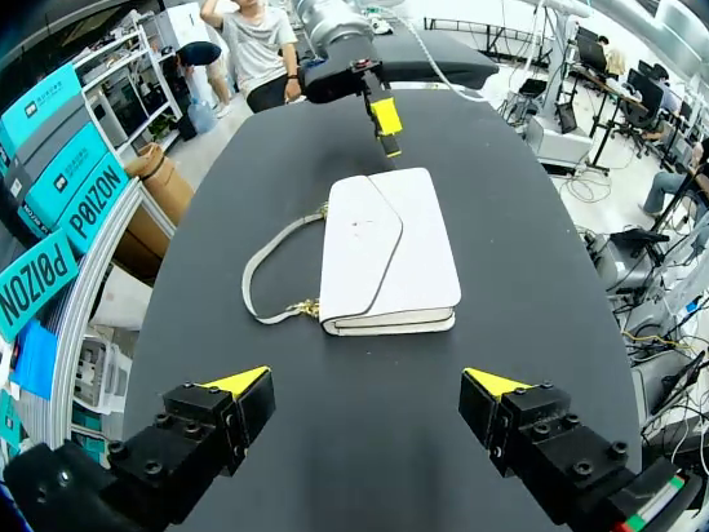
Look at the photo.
**Question:** Is the point at <592, 288> more than 110 millimeters from where the picture was taken? (yes/no)
**Answer:** Yes.

**Question:** Is the point at <406, 217> more than 100 millimeters from where the picture was taken? (yes/no)
**Answer:** Yes.

**Question:** Is the point at <191, 402> more than 40 millimeters from where the picture was taken? (yes/no)
**Answer:** Yes.

**Question:** Is the point at <279, 122> more than 270 millimeters from where the picture was taken? (yes/no)
**Answer:** Yes.

